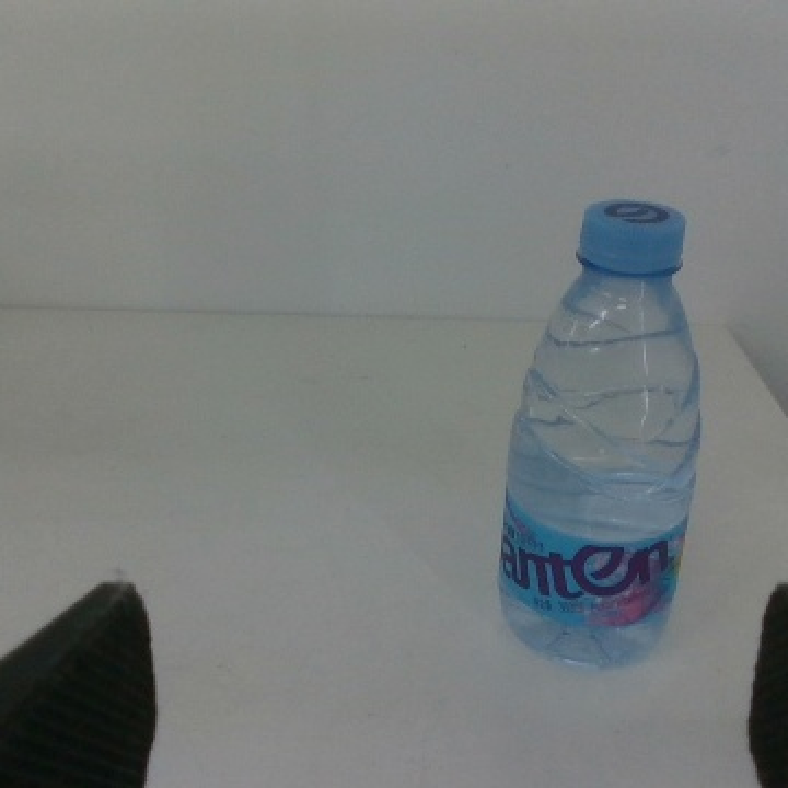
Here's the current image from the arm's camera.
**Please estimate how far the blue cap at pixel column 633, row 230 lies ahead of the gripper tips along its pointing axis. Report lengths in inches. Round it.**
8 inches ahead.

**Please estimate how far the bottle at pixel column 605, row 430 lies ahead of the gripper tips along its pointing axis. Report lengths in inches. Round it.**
8 inches ahead.

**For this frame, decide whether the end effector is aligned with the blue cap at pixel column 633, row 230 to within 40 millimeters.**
nope

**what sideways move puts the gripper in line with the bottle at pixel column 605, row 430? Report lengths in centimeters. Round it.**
Something like 6 centimeters to the right.

